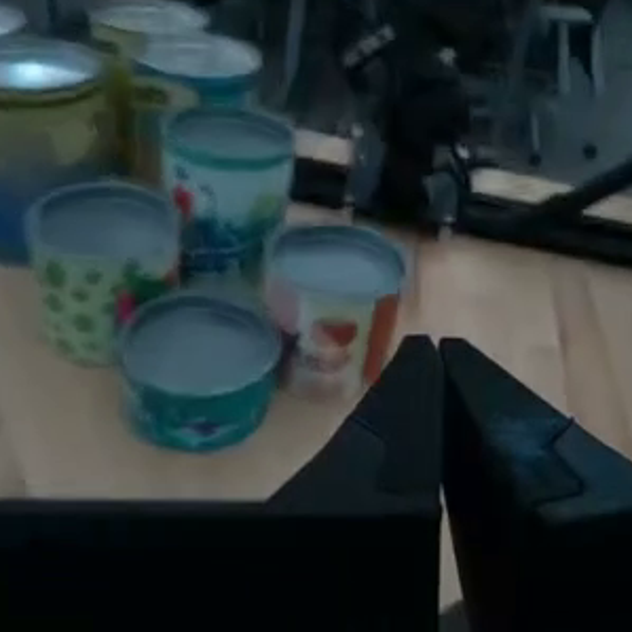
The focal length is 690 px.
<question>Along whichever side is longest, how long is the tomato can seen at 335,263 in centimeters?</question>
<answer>around 7.9 centimeters</answer>
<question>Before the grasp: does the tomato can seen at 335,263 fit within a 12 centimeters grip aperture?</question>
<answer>yep</answer>
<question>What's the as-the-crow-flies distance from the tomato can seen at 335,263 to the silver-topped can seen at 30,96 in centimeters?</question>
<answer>around 15.0 centimeters</answer>
